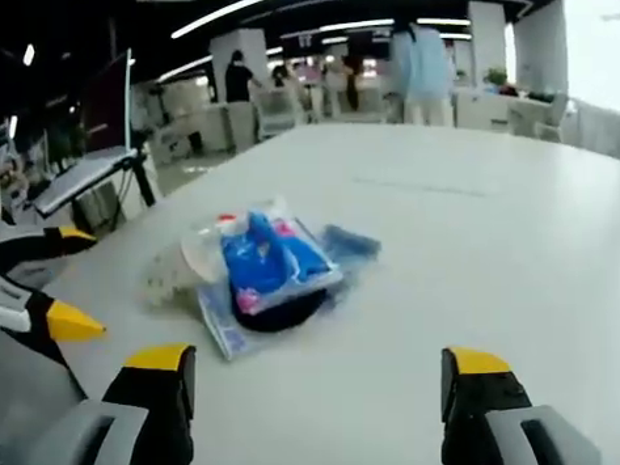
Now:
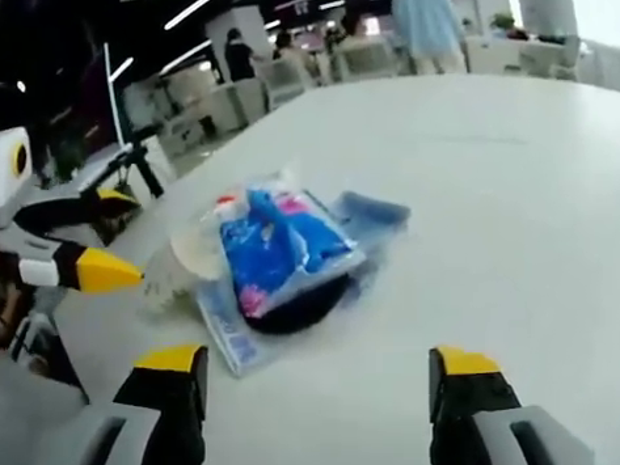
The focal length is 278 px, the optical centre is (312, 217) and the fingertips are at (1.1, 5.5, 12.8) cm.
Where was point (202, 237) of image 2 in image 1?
[205, 246]
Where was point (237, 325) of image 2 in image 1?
[230, 321]
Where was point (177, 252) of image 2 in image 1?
[185, 254]
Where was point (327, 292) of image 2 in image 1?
[308, 302]
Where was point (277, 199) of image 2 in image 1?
[273, 223]
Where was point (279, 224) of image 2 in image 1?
[274, 243]
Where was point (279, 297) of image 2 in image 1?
[272, 300]
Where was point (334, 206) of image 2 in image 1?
[319, 235]
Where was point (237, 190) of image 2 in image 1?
[239, 211]
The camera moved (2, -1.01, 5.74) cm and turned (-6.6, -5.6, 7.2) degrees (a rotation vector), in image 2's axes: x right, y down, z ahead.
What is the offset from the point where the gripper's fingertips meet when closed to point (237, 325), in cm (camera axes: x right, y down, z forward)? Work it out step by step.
In image 1: (230, 321)
Lens distortion: small
Corrected for the turn = (230, 321) rotated by (6.6, 5.6, -7.2) degrees = (272, 291)
Parallax in x = 272 - 237 = 35 px
Pixels from centre = 272 - 312 = -40 px
Depth = (focal length * move right - pixels from centre * move ahead) / parallax = (278 * 2 - (-40) * 5.74) / 35 = (556 - (-229.6)) / 35 = 785.6 / 35 = 22.4 cm
Right of the camera ≈ -6.5 cm
Down from the camera ≈ 9.5 cm
From the fingertips = (right, down, depth) - fingertips = (-6.5, 9.5, 22.4) - (1.1, 5.5, 12.8) = (-7.6, 4.0, 9.6) cm
Between the fingers? no
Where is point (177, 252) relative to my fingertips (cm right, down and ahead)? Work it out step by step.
In image 1: (185, 254)
Lens distortion: noticeable, but triangulation still works here
Corrected for the turn = (185, 254) rotated by (6.6, 5.6, -7.2) degrees = (221, 234)
Parallax in x = 221 - 177 = 44 px
Pixels from centre = 221 - 312 = -91 px
Depth = (focal length * move right - pixels from centre * move ahead) / parallax = (278 * 2 - (-91) * 5.74) / 44 = (556 - (-522.34)) / 44 = 1078.34 / 44 = 24.5 cm
Right of the camera ≈ -13.0 cm
Down from the camera ≈ 3.3 cm
From the fingertips = (right, down, depth) - fingertips = (-13.0, 3.3, 24.5) - (1.1, 5.5, 12.8) = (-14.1, -2.2, 11.7) cm
Between the fingers? no
